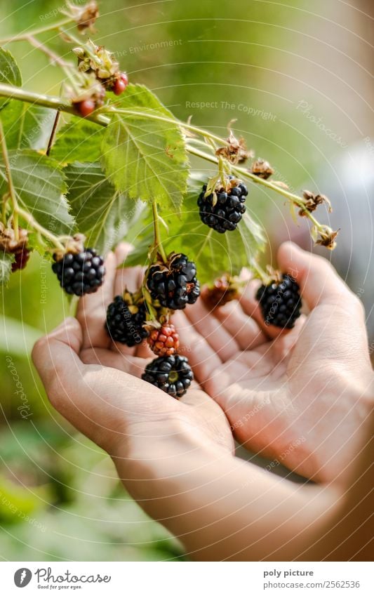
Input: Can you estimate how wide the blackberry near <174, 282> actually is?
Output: 0.020 metres
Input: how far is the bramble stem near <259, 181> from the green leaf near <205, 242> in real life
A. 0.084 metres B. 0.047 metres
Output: B.
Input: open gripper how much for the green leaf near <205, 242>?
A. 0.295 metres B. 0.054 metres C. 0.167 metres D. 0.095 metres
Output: B.
